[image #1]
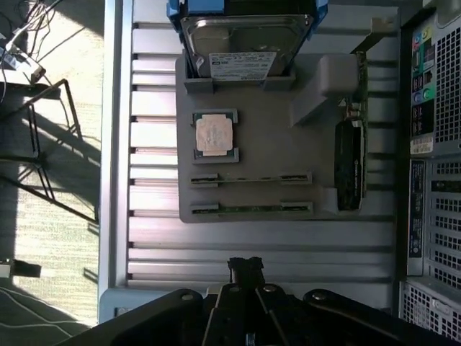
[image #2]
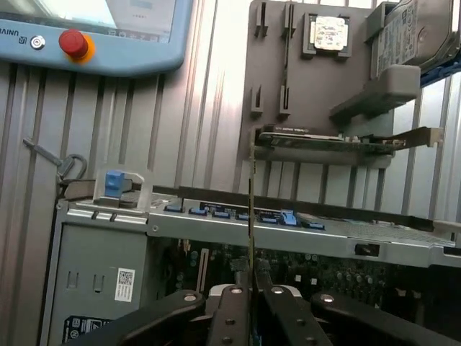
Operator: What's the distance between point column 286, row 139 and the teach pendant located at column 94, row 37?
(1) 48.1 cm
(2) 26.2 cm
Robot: 2
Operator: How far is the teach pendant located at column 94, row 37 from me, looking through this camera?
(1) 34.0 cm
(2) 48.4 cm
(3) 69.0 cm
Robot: 1
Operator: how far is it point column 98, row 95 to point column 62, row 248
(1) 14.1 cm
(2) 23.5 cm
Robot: 2
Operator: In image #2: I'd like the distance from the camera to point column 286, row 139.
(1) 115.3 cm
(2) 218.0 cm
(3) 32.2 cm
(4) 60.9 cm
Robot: 3
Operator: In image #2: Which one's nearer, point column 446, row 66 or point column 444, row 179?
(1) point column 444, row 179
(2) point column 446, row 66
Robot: 2
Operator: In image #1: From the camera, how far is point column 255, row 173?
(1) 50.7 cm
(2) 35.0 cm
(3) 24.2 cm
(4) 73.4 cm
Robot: 2
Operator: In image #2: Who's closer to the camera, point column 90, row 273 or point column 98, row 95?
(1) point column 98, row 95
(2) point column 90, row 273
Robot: 2
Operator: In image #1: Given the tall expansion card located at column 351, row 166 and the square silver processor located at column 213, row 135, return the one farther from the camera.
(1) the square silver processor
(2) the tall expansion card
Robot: 1
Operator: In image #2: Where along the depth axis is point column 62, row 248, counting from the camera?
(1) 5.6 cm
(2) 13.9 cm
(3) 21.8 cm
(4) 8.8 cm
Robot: 3
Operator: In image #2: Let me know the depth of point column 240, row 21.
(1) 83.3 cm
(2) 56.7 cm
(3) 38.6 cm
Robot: 3
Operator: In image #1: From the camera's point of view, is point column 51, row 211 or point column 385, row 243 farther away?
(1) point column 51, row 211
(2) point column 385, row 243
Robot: 1
